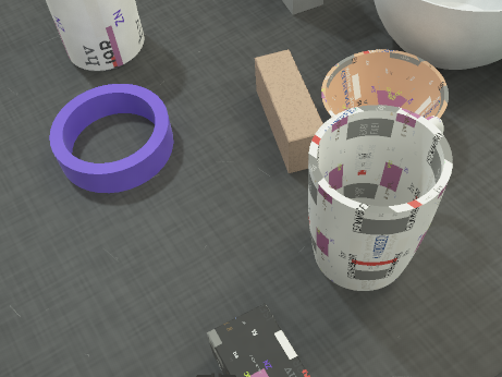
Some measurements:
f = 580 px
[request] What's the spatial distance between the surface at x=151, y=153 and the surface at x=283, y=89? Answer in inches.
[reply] 4 in
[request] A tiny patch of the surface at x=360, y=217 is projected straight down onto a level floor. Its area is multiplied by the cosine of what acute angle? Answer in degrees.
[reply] 90 degrees
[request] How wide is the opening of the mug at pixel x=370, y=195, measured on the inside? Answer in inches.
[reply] 3 in
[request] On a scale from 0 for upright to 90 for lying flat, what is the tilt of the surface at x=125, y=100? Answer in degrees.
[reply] 0 degrees
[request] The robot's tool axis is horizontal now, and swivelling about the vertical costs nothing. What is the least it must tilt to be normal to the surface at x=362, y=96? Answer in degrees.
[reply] 36 degrees
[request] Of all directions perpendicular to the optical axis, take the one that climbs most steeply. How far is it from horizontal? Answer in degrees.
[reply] 37 degrees
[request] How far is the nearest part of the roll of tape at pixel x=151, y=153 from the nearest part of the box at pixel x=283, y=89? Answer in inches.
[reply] 3 in
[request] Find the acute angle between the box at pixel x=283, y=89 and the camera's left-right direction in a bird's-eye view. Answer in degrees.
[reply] 75 degrees
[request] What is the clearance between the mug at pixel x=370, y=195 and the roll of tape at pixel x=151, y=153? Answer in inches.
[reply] 5 in
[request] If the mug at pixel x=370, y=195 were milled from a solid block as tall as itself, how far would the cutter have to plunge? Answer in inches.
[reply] 4 in
